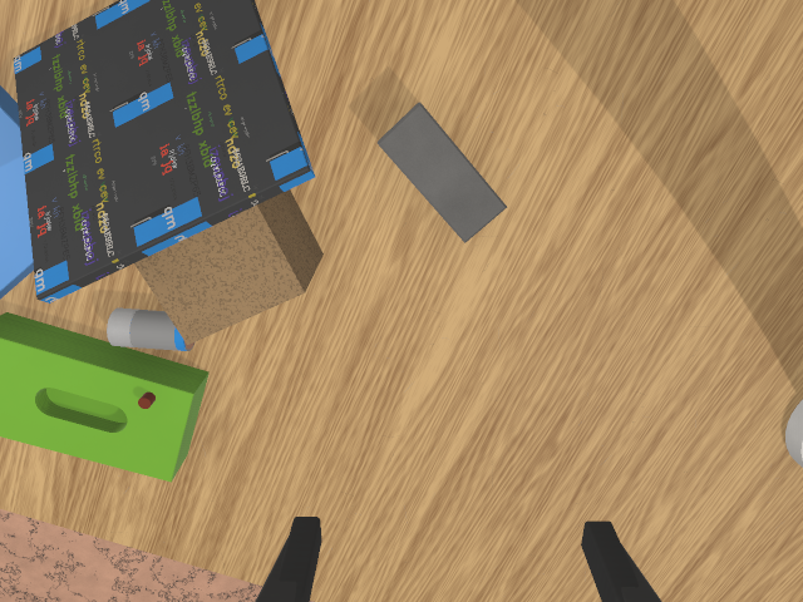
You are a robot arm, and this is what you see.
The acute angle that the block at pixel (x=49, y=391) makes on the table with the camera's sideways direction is 20 degrees.
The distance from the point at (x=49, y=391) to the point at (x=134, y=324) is 9 cm.
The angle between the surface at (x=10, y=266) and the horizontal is 0 degrees.
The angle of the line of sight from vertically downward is 20 degrees.
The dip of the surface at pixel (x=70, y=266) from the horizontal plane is 39 degrees.
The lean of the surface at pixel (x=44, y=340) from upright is 0 degrees.
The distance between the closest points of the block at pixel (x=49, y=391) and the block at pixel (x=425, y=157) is 20 cm.
